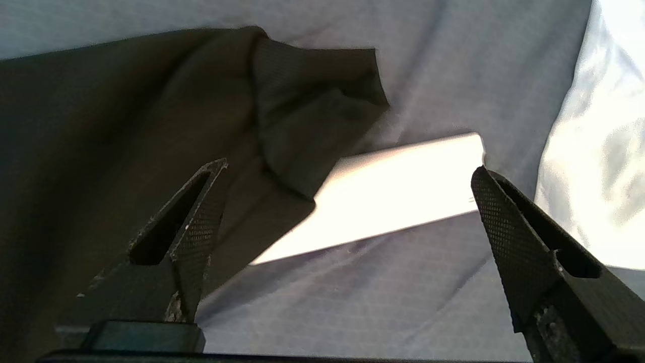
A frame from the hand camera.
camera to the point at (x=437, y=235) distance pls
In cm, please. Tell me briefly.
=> 21.5cm, roughly.
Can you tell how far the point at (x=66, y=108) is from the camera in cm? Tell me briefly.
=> Approximately 16.6cm.
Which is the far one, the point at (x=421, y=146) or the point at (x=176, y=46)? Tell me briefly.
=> The point at (x=421, y=146) is more distant.
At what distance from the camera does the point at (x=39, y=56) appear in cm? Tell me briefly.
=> Approximately 16.7cm.
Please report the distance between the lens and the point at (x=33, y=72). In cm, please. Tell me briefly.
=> Depth: 16.5cm.
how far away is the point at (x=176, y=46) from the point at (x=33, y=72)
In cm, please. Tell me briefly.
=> Looks like 7.1cm.
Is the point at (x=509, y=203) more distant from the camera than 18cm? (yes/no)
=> No.
